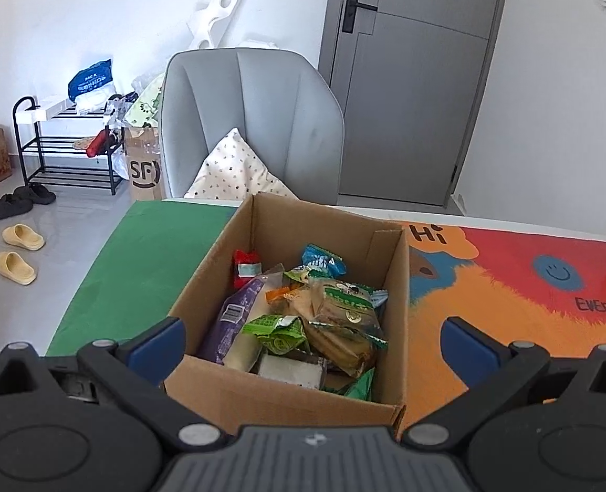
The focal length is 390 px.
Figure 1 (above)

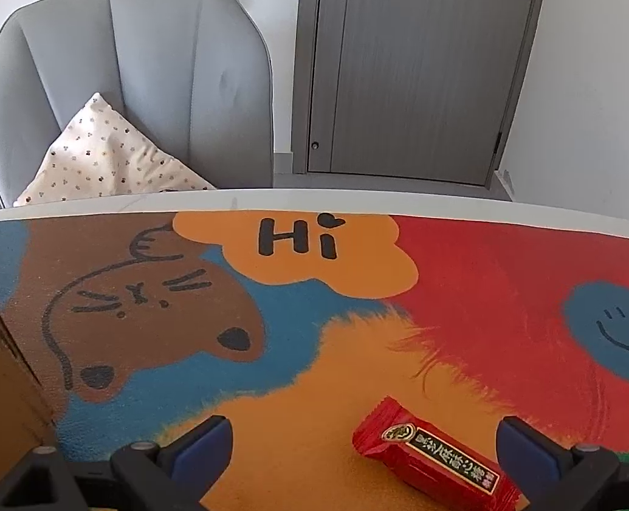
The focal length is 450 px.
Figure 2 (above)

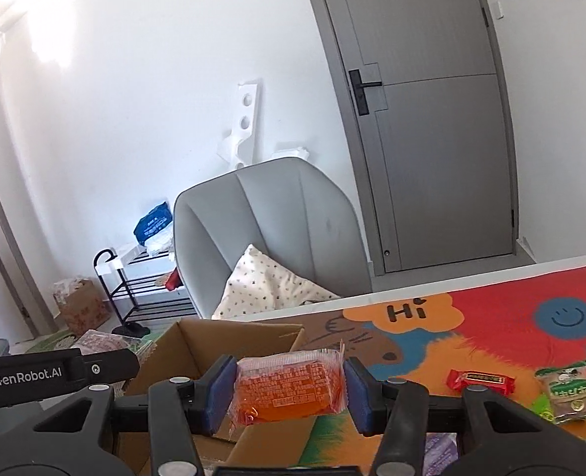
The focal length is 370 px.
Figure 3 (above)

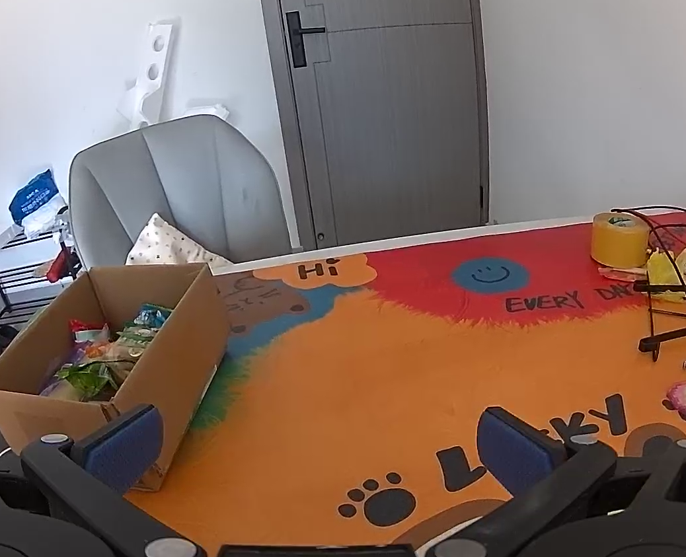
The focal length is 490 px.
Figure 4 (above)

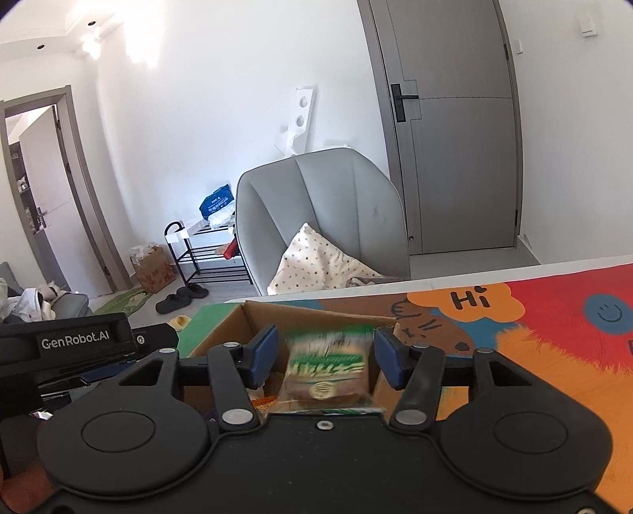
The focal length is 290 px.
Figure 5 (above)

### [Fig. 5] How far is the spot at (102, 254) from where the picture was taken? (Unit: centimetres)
209.8cm

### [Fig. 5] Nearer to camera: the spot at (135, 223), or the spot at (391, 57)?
the spot at (391, 57)

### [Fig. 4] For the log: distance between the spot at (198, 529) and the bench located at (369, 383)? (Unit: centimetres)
19.3cm

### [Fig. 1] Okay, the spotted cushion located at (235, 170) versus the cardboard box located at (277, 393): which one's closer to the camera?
the cardboard box

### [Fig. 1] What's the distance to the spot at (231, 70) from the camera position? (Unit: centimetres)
81.9cm

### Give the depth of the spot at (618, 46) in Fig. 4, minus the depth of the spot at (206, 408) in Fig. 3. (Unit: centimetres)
85.0cm

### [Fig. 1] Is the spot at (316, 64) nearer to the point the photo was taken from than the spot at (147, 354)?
nope

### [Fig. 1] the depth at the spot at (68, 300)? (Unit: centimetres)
124.7cm

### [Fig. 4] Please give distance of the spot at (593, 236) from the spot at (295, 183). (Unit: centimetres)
155.8cm

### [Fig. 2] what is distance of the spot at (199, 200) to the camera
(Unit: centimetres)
31.8cm

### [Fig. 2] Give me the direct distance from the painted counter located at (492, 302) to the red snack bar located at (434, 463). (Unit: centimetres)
12.2cm

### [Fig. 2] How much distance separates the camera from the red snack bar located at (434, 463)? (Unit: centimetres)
14.4cm

